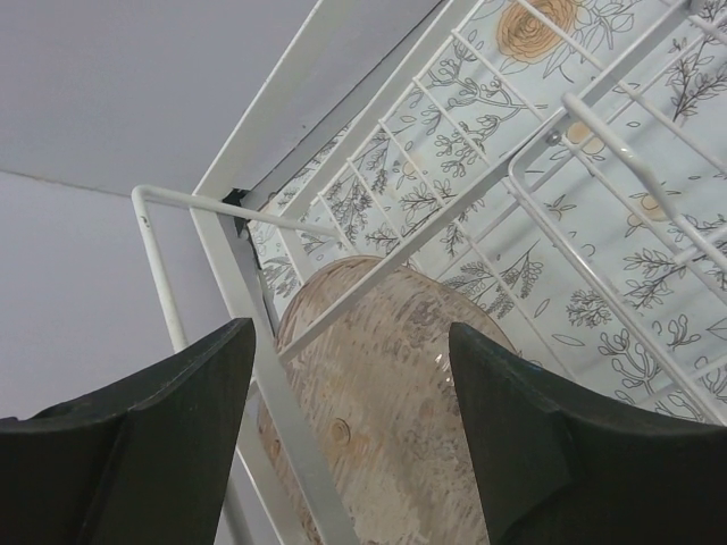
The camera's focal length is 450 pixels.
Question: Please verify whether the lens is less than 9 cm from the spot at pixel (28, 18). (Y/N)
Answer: N

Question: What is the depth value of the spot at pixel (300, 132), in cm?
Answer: Its depth is about 34.1 cm.

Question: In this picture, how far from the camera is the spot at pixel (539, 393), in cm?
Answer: Looks like 8.5 cm.

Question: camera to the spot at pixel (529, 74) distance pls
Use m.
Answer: 0.224 m, roughly.

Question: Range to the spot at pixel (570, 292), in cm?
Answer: Its depth is about 20.4 cm.

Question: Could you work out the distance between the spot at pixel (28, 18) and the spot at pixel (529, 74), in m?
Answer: Straight line: 0.246 m.

